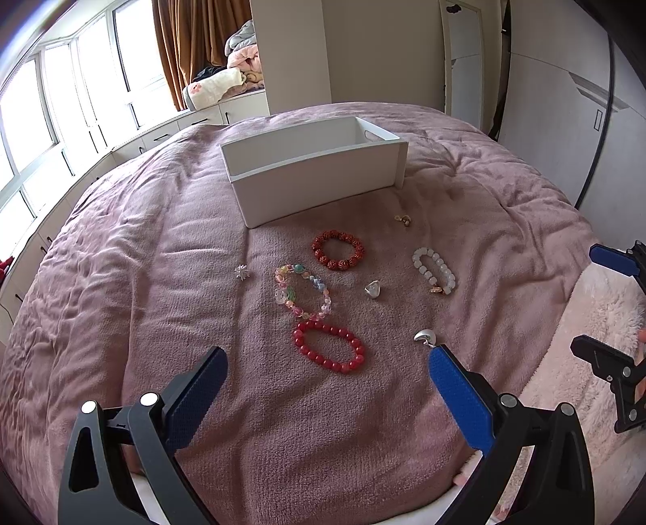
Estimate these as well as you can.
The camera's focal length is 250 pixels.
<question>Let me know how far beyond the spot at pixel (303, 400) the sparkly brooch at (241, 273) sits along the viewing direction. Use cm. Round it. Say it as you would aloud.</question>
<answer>Nine centimetres.</answer>
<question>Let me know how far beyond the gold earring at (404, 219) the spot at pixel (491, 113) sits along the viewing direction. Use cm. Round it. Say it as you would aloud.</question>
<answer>Ninety-nine centimetres.</answer>
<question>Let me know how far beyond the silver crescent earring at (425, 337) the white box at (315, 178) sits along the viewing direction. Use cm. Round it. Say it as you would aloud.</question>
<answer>Nine centimetres.</answer>
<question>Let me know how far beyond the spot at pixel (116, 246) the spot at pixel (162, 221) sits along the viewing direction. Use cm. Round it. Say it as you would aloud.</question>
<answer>Six centimetres.</answer>
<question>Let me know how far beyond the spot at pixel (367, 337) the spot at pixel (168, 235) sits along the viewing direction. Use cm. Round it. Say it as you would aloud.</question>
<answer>Eleven centimetres.</answer>
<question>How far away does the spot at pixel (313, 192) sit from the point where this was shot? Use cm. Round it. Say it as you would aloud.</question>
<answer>Thirty-eight centimetres.</answer>
